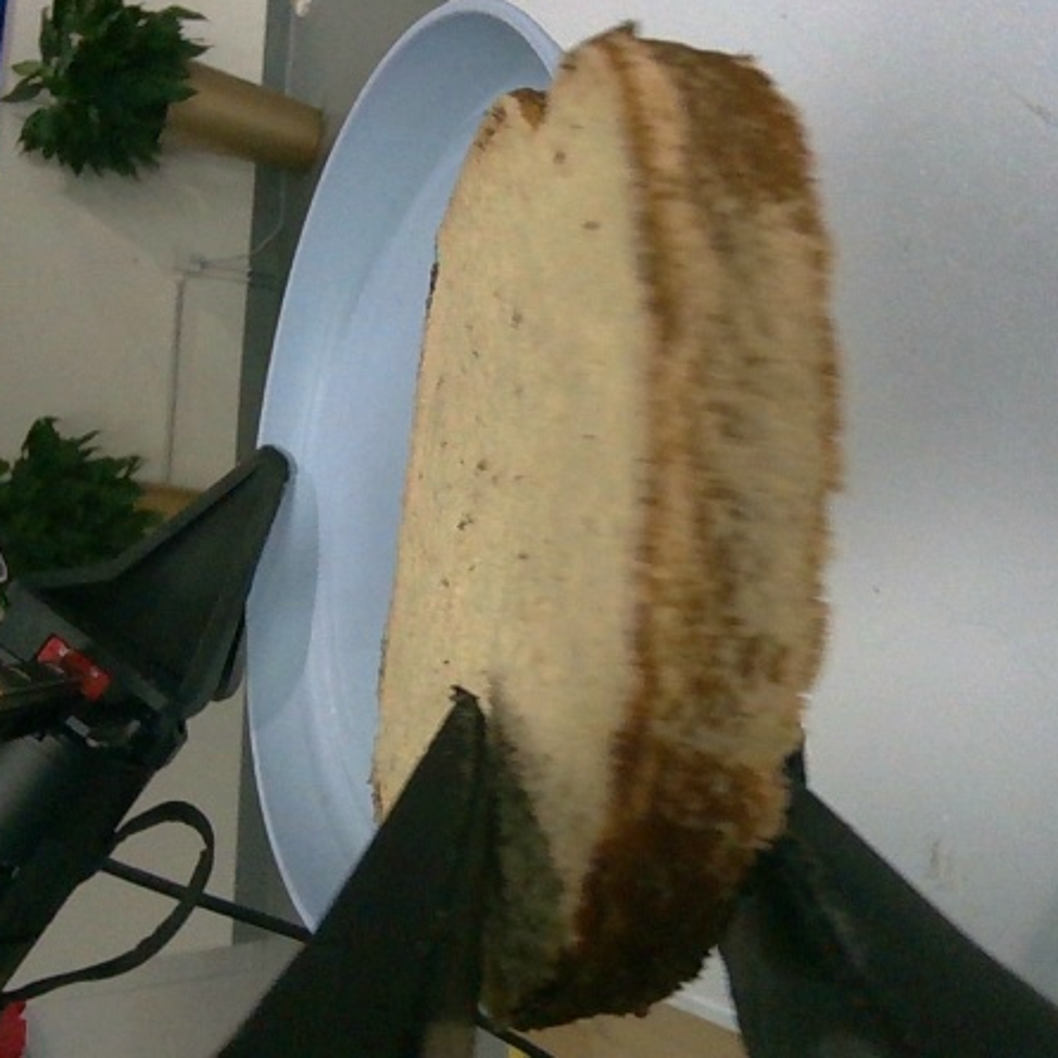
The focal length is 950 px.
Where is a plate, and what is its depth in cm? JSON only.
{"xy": [338, 393], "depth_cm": 29.2}
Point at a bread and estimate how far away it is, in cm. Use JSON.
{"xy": [624, 469], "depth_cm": 7.2}
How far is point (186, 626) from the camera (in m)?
0.282
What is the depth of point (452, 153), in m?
0.233
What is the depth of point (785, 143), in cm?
7.6
